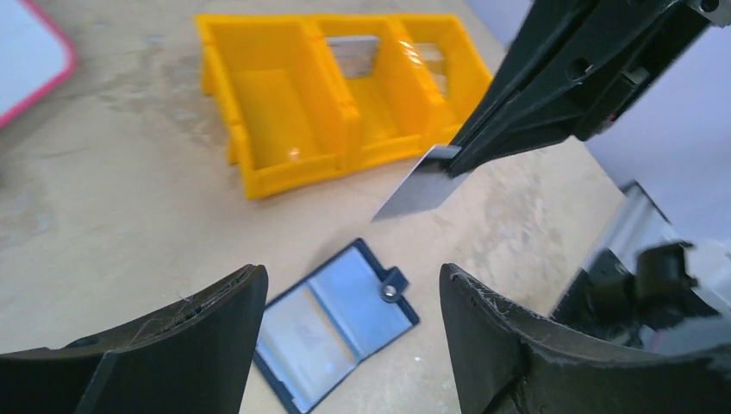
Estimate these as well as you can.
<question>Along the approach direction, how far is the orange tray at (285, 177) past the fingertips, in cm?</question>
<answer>19.8 cm more.</answer>
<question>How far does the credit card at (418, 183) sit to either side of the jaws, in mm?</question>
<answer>Close to 34 mm right.</answer>
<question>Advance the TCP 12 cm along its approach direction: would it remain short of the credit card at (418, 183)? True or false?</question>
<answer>false</answer>
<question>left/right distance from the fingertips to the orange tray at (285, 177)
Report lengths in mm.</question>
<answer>It comes to 79 mm left.</answer>
